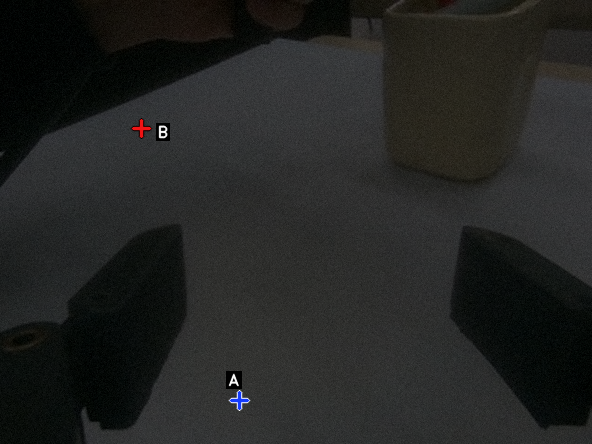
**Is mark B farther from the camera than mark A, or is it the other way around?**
mark B

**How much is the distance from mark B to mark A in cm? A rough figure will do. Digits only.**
36

